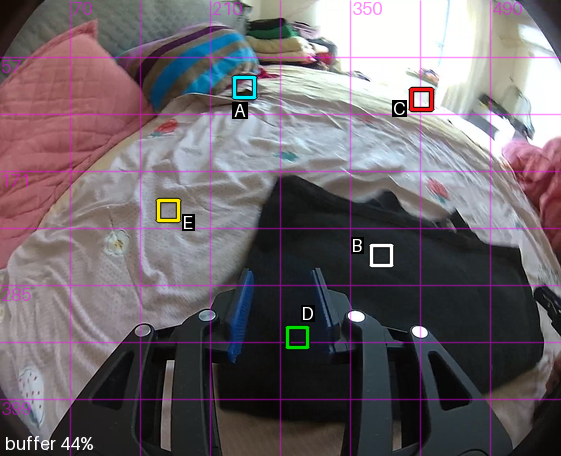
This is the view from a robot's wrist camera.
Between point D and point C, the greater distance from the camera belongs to point C.
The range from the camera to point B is 18.4 cm.
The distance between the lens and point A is 48.8 cm.
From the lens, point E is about 22.7 cm away.
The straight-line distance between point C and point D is 297.8 cm.
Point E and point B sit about 23.2 cm from each other.
